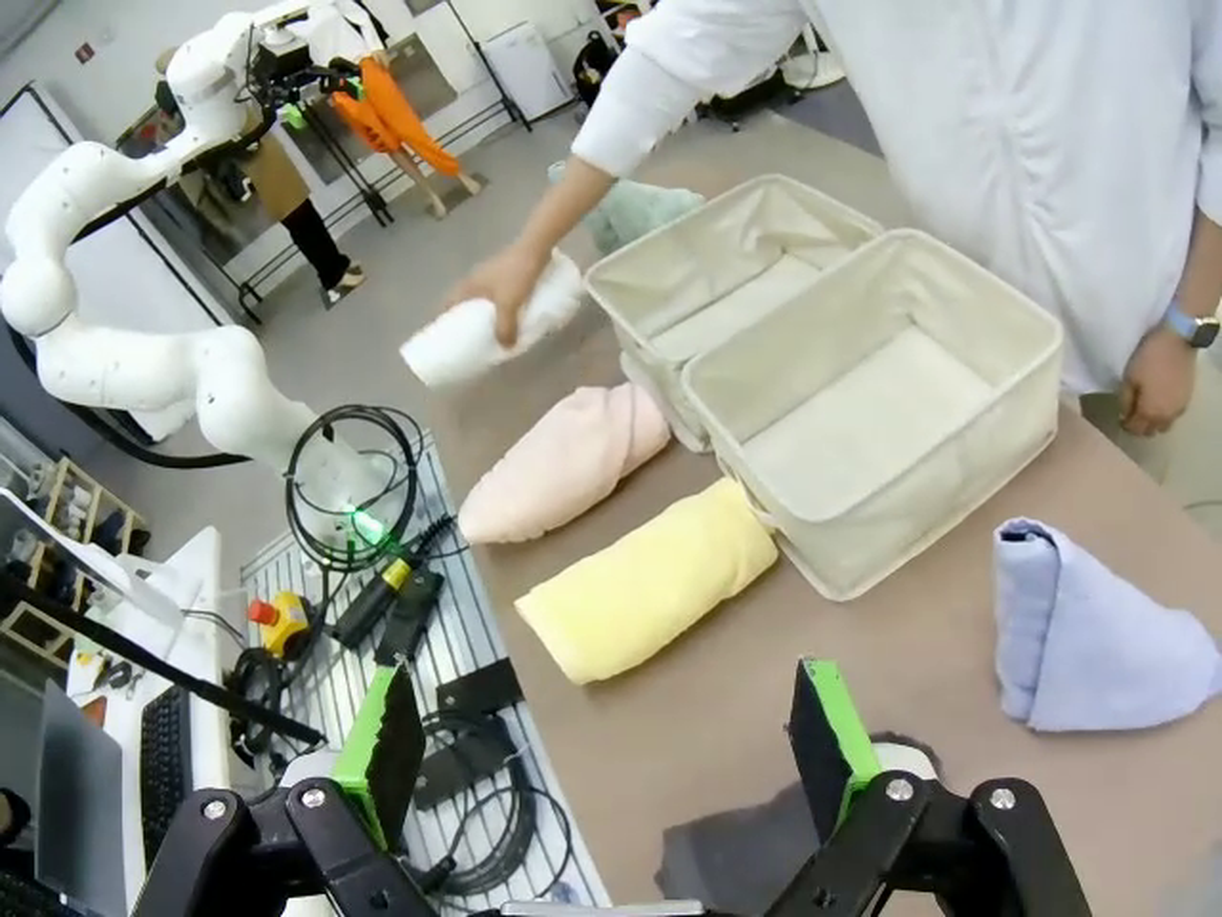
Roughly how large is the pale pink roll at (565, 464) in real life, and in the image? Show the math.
Actual span ≈ 23.6 cm
Endpoints: (476, 543), (647, 392)
Span in pixels = √((647 - 476)² + (543 - 392)²) = 228 px
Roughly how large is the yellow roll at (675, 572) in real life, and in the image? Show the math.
Actual span ≈ 20.9 cm
Endpoints: (548, 649), (759, 522)
Span in pixels = √((759 - 548)² + (649 - 522)²) = 246 px
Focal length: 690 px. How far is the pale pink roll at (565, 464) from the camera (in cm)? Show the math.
Depth = focal length × actual span / span in pixels = 690 × 23.6 / 228 = 71.4 cm
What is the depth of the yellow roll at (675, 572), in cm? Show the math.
Depth = focal length × actual span / span in pixels = 690 × 20.9 / 246 = 58.6 cm
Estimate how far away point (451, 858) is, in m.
0.716
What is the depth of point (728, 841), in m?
0.430
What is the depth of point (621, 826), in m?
0.534
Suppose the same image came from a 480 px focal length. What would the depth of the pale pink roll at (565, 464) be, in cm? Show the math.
Depth = focal length × actual span / span in pixels = 480 × 23.6 / 228 = 49.7 cm
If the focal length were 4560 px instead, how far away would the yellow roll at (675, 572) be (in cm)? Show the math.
Depth = focal length × actual span / span in pixels = 4560 × 20.9 / 246 = 387.4 cm
